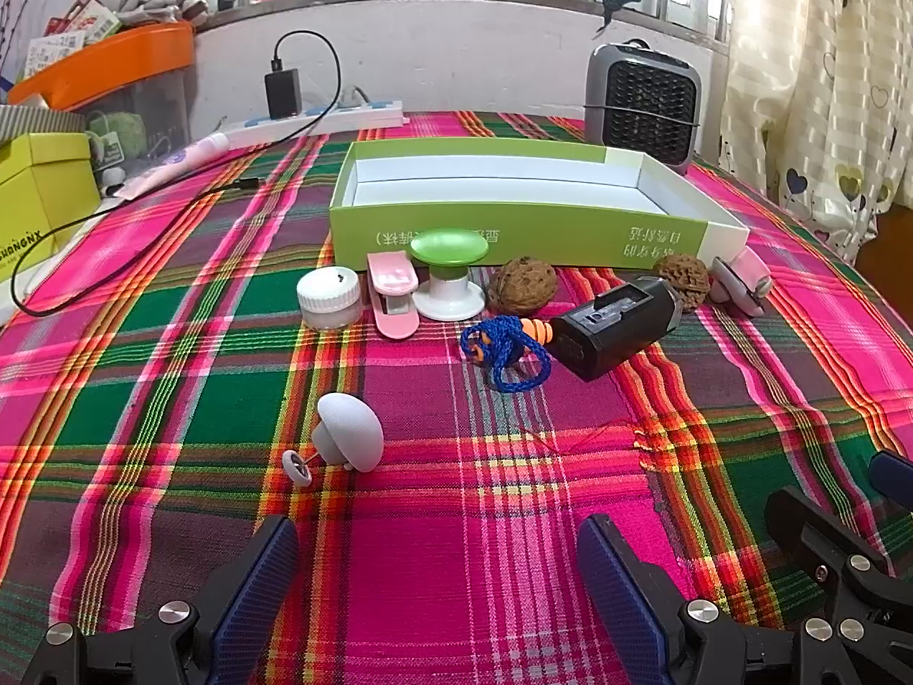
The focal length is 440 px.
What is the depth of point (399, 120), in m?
0.45
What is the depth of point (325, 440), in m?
0.12
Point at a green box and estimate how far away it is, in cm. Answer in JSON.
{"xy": [575, 211], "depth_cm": 19.3}
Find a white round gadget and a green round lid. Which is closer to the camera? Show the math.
White round gadget: at (348, 434), depth ~ 11.8 cm
Green round lid: at (436, 247), depth ~ 17.3 cm
Depths: 11.8 < 17.3
Closer: white round gadget
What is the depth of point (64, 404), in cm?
15.4
